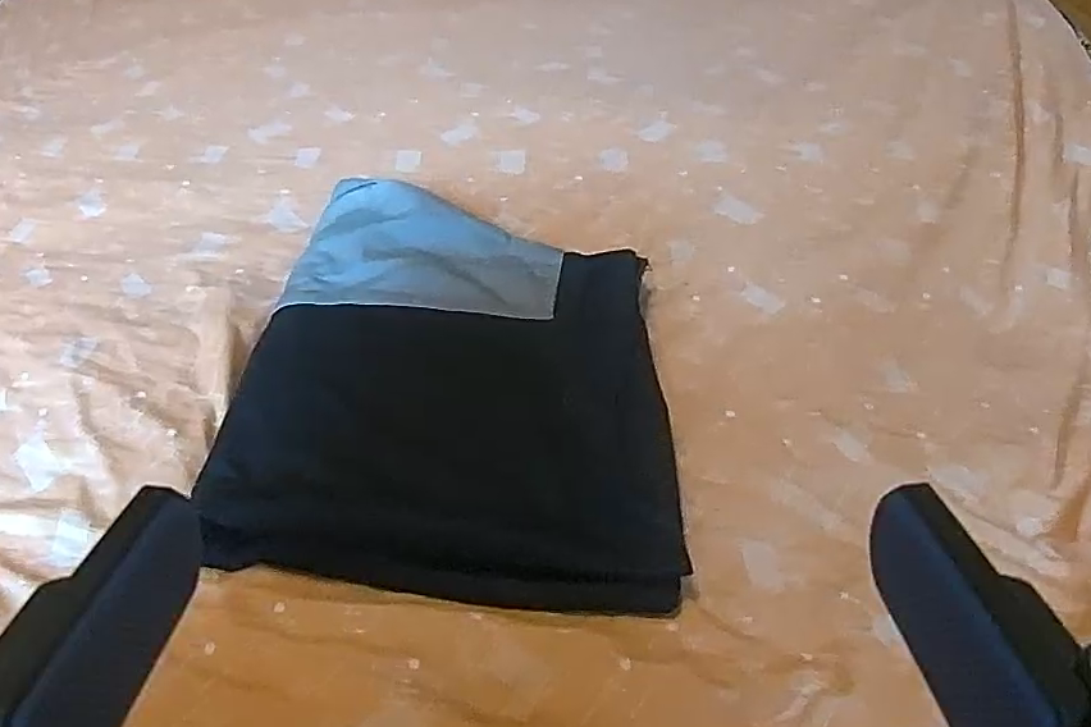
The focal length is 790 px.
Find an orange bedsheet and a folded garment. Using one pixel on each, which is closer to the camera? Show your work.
Orange bedsheet: at (798, 186), depth ≈ 69.8 cm
Folded garment: at (439, 442), depth ≈ 43.0 cm
Depths: 43.0 < 69.8
Closer to the camera: folded garment
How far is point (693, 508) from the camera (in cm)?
42.7
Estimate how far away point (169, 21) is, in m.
1.033
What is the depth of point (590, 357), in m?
0.497
